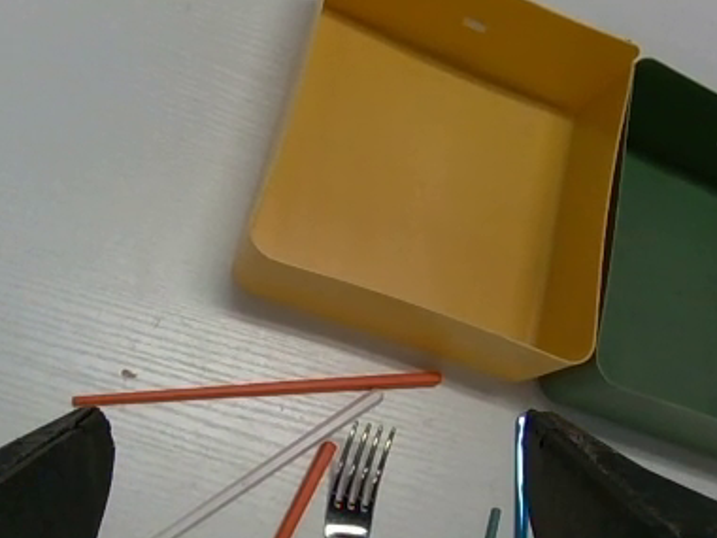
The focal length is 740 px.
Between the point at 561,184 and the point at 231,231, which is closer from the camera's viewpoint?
the point at 231,231

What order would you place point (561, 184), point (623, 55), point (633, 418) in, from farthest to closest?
point (561, 184) → point (623, 55) → point (633, 418)

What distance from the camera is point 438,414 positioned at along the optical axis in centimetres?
39.7

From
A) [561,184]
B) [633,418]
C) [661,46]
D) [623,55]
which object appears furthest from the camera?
[661,46]

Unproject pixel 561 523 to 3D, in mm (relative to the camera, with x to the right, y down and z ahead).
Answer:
(33, 42, 119)

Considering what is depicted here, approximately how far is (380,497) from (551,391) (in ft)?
0.38

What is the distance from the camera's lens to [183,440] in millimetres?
350

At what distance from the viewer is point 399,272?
1.367 feet

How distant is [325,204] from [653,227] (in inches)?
8.76

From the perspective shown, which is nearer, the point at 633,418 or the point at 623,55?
the point at 633,418

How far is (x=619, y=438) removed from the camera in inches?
17.09

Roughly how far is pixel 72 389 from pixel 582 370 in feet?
0.83

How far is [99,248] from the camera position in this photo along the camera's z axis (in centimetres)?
36.8

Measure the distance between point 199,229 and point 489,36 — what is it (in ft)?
0.68

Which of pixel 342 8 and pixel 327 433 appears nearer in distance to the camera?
pixel 327 433

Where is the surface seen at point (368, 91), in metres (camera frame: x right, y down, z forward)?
(0.006, -0.104, 0.450)

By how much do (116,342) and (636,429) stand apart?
296 mm

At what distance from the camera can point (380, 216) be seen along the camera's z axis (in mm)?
425

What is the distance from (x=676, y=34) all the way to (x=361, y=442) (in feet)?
1.27

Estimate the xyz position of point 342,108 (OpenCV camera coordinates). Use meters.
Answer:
(-0.010, -0.092, 0.440)

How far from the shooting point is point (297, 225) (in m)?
0.41

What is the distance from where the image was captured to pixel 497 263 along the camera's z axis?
0.44 meters

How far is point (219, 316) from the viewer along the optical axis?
14.83 inches
